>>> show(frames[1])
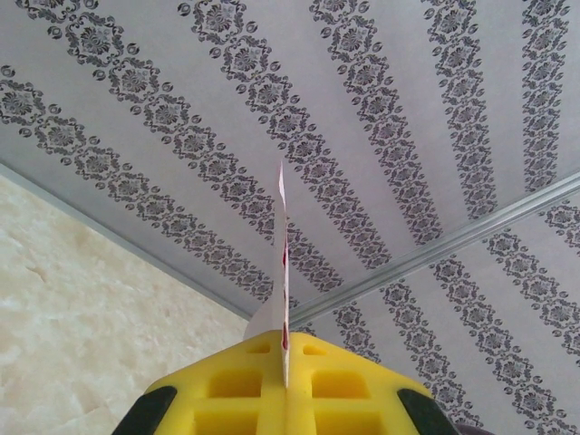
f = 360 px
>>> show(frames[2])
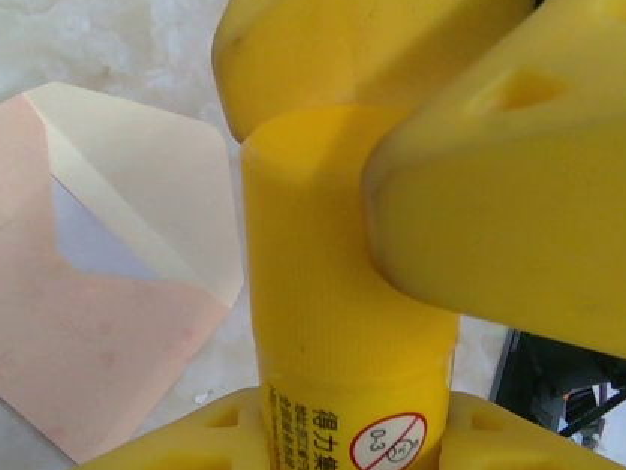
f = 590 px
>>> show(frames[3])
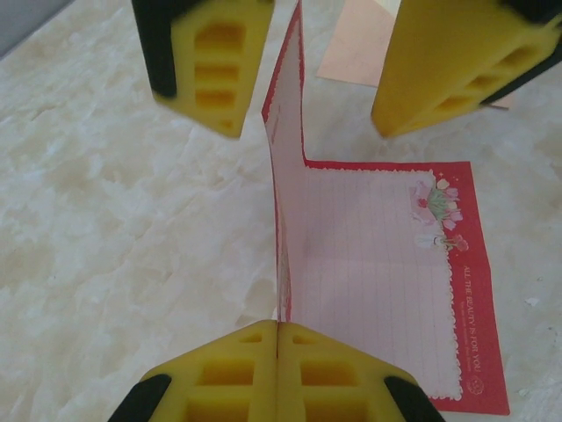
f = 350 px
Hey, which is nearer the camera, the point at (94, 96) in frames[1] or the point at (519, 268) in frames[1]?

point at (94, 96) in frames[1]

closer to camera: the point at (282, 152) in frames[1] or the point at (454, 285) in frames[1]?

point at (282, 152) in frames[1]

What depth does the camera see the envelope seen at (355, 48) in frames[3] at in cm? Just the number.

32.0

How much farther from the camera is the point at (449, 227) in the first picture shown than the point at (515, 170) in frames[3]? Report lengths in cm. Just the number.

60.7

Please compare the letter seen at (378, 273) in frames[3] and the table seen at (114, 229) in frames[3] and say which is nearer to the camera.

letter

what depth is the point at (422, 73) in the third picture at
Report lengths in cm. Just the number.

11.3

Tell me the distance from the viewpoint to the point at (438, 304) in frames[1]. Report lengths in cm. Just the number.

82.2

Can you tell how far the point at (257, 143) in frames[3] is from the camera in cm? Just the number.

29.8

